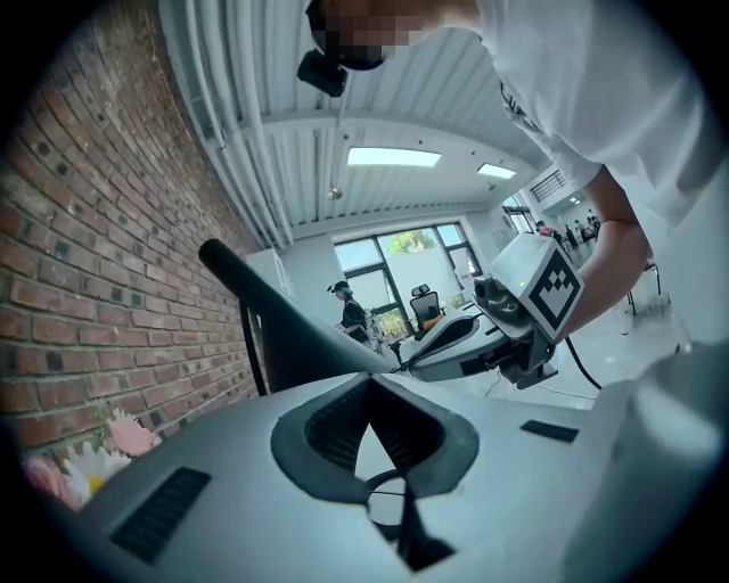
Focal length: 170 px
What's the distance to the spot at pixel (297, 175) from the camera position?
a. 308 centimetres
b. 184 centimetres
b. 184 centimetres
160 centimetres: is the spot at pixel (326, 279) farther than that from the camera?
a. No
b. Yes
b. Yes
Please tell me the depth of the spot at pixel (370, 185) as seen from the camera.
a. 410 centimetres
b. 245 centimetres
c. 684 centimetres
b. 245 centimetres
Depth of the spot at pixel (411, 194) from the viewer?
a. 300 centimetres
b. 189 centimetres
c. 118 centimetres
a. 300 centimetres
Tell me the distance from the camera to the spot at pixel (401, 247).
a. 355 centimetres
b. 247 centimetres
a. 355 centimetres
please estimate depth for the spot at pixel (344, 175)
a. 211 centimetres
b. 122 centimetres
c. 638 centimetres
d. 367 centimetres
a. 211 centimetres
